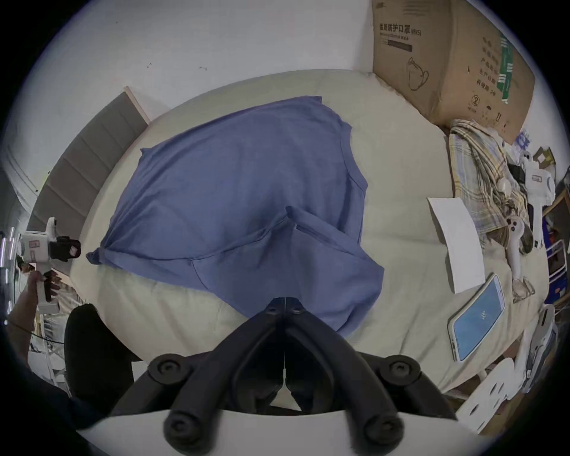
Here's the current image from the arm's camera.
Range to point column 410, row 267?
Roughly 16.9 centimeters.
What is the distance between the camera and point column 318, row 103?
Roughly 33.2 centimeters.
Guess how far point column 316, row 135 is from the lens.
Roughly 30.1 centimeters.
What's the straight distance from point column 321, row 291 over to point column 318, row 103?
Roughly 40.6 centimeters.
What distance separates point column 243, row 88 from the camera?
Roughly 57.2 centimeters.
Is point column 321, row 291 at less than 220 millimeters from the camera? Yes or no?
Yes.
